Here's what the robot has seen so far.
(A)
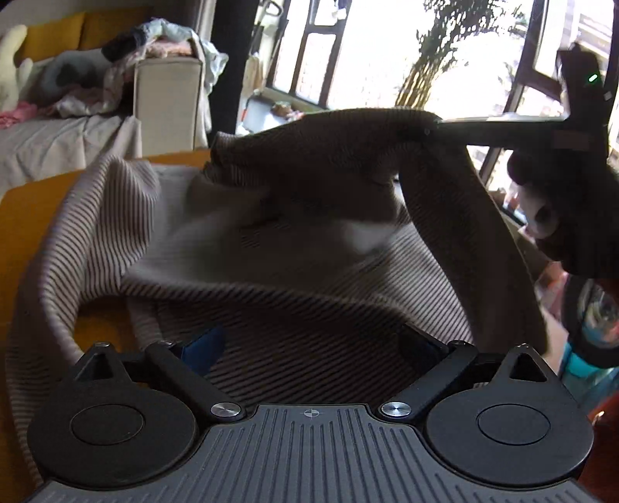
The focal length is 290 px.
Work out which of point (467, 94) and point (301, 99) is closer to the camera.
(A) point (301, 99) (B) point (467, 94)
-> (B) point (467, 94)
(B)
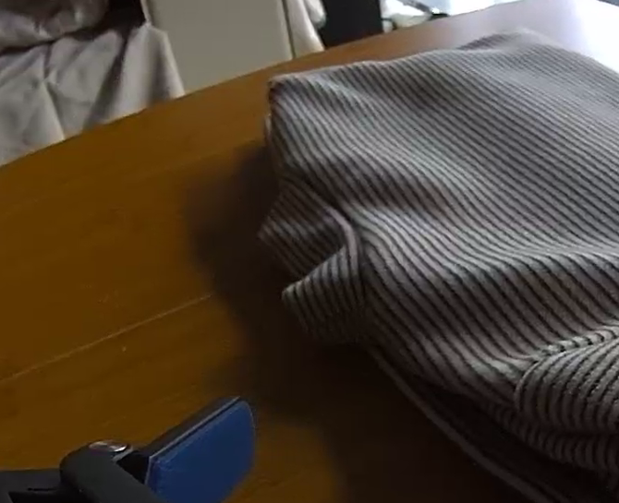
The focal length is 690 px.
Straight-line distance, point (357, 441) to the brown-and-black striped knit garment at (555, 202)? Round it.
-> 0.1 m.
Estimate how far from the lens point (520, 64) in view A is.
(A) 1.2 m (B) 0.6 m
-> (A) 1.2 m
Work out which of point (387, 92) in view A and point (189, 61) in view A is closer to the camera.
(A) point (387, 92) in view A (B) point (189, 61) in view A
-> (B) point (189, 61) in view A
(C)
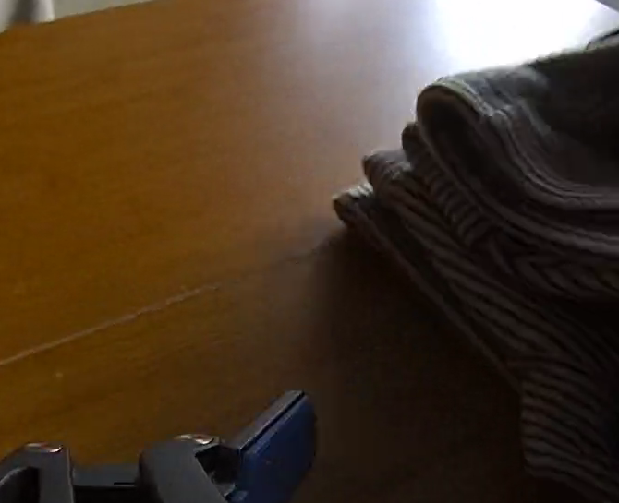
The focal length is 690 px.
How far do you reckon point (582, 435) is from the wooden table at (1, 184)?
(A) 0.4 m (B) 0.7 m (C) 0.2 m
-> (C) 0.2 m
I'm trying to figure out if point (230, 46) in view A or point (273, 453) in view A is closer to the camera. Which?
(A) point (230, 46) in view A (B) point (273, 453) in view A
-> (B) point (273, 453) in view A
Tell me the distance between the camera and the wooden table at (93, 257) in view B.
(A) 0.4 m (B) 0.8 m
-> (A) 0.4 m
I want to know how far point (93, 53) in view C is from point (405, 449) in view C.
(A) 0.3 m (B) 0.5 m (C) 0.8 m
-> (A) 0.3 m
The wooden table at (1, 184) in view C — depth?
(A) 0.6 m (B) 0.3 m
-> (B) 0.3 m
